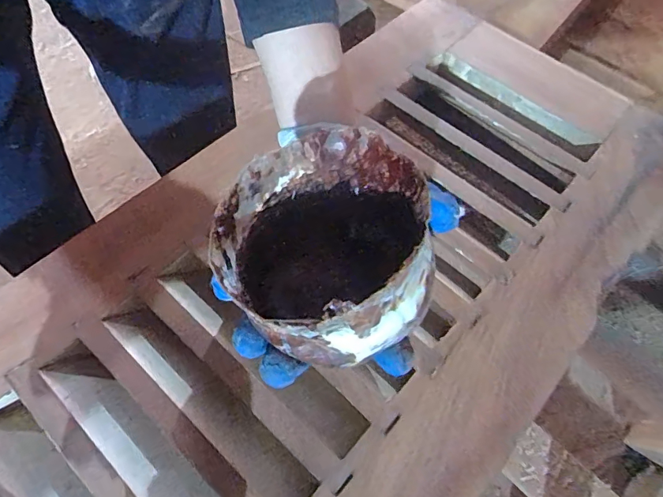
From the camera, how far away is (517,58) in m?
0.404

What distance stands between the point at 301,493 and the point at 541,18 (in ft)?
5.168

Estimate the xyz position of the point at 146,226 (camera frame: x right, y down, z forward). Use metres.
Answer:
(-0.125, -0.015, 0.300)

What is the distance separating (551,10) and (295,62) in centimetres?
146.9

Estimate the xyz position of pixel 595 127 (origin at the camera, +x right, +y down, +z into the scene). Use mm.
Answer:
(215, -98, 362)

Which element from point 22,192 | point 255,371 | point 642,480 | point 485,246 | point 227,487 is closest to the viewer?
point 227,487

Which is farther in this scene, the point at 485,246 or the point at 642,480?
the point at 642,480

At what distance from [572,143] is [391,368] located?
27.1cm

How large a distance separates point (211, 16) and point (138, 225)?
1.098ft

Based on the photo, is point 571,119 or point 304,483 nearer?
point 304,483

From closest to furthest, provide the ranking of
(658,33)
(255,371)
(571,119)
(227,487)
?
1. (227,487)
2. (255,371)
3. (571,119)
4. (658,33)

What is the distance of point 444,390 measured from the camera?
25.4 cm

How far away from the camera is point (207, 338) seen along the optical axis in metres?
0.263

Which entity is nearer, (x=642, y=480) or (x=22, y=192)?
(x=22, y=192)

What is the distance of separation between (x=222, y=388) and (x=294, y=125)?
16.8 centimetres

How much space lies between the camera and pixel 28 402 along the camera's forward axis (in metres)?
0.242

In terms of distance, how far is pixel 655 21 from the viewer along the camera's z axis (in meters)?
1.687

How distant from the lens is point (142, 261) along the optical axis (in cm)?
28.8

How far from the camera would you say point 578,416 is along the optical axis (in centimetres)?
95.2

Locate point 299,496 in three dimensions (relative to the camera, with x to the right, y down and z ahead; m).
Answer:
(-0.016, 0.126, 0.226)

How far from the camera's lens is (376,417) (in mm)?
245

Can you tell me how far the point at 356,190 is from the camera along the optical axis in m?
0.230

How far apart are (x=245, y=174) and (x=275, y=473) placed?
0.504 ft
